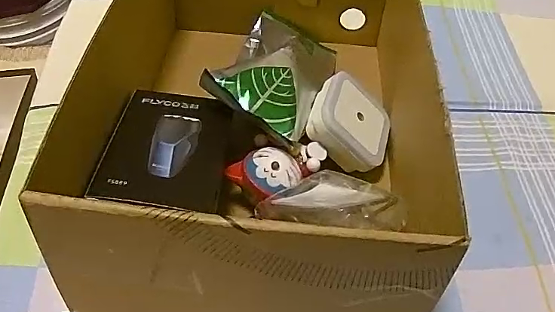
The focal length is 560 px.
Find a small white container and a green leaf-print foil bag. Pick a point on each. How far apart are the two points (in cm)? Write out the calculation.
Small white container: pixel (346, 121), depth ≈ 40.9 cm
Green leaf-print foil bag: pixel (279, 71), depth ≈ 41.5 cm
Difference in the image plane ≈ 6.2 cm
Depth difference = 41.5 − 40.9 = 0.6 cm
Straight-line distance = √(difference in the image plane² + depth difference²) = √(6.2² + 0.6²) = 6.2 cm
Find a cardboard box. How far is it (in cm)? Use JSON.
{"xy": [241, 282], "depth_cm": 27.6}
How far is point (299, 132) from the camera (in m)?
0.406
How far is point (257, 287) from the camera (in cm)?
27.9
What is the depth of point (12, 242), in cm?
38.0
